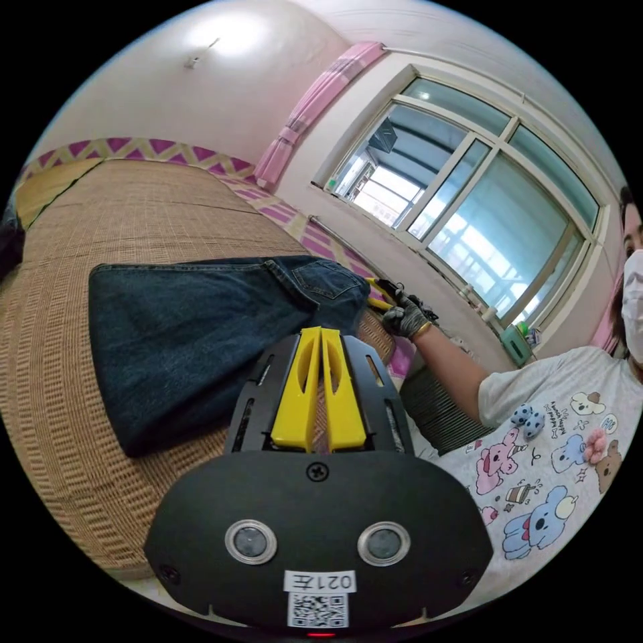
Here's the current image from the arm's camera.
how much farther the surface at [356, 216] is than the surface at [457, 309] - 0.17 meters
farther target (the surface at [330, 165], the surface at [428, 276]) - The surface at [330, 165]
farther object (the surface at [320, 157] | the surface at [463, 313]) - The surface at [320, 157]
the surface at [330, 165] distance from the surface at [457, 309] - 1.52 meters
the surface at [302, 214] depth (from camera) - 1.41 meters
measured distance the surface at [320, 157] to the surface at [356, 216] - 0.69 meters
